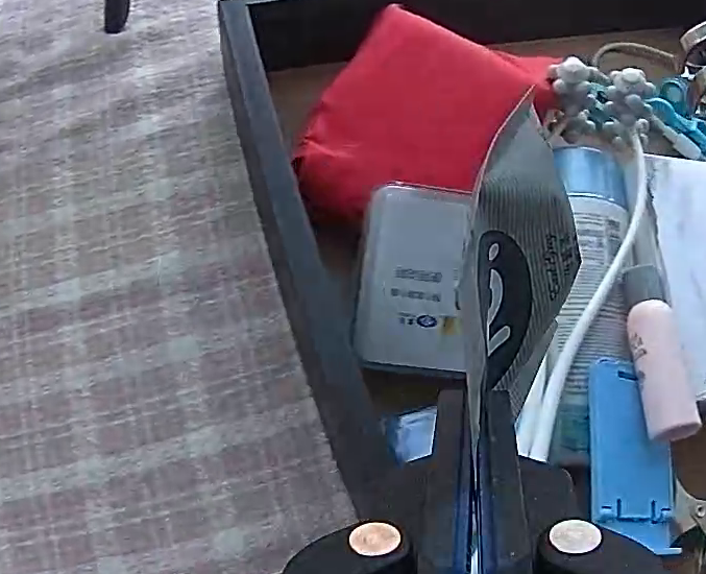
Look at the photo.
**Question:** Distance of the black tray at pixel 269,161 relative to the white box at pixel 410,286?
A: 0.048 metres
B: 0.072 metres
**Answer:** B

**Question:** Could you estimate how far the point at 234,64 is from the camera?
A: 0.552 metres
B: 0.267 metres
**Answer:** B

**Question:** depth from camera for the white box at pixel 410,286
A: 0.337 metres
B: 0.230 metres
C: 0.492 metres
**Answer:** B

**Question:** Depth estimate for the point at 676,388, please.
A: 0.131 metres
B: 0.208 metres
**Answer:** B

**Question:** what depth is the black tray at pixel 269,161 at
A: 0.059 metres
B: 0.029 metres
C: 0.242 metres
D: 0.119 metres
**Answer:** C

